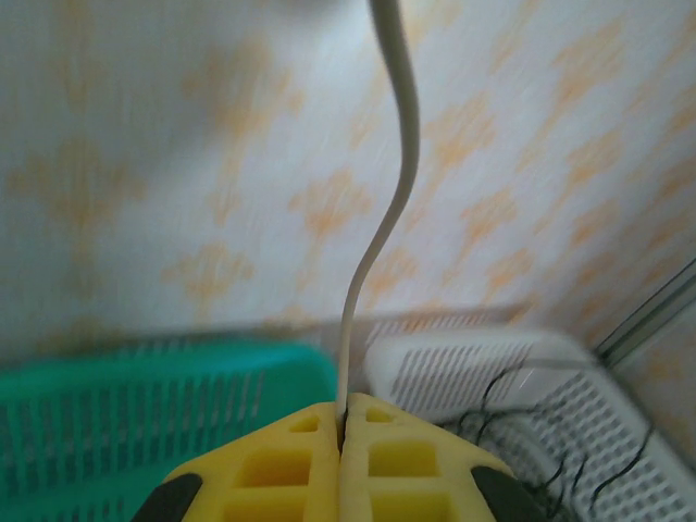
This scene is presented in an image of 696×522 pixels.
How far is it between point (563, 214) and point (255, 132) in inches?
11.62

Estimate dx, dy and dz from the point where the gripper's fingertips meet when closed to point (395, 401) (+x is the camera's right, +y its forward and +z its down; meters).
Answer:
(0.050, 0.319, 0.100)

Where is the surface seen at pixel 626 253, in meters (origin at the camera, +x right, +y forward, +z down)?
(0.327, 0.487, -0.009)

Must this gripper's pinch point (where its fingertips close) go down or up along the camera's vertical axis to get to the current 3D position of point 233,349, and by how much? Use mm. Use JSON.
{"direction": "down", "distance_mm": 29}

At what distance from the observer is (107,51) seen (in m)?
0.18

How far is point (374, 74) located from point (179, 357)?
0.718 ft

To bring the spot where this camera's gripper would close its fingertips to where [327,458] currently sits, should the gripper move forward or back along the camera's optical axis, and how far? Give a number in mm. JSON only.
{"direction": "back", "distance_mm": 27}

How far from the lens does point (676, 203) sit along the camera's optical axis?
0.44 metres

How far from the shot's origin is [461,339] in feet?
1.33

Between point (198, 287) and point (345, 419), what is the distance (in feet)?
0.76

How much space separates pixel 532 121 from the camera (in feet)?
0.95

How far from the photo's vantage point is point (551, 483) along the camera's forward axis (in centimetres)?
42.0

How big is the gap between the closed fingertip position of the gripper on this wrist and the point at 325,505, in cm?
3.9

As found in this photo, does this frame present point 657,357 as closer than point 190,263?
No

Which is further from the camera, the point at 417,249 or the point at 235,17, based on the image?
the point at 417,249

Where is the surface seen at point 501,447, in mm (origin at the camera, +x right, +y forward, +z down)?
(165, 439, 192)

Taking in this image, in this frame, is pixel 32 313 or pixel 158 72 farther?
pixel 32 313

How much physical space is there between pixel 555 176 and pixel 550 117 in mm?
63

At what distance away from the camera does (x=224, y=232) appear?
0.871 ft

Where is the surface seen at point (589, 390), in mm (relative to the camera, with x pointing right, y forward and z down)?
(252, 432, 132)

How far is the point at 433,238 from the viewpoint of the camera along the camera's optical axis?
0.34m

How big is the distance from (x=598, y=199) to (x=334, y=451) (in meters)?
0.41

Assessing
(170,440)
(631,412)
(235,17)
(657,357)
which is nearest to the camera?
(235,17)

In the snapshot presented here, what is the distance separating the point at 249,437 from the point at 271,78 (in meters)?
0.18

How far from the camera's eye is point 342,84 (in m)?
0.23

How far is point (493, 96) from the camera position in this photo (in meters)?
0.27

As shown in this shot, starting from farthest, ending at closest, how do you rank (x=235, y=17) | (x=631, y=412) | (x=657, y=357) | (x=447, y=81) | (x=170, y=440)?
1. (x=657, y=357)
2. (x=631, y=412)
3. (x=170, y=440)
4. (x=447, y=81)
5. (x=235, y=17)
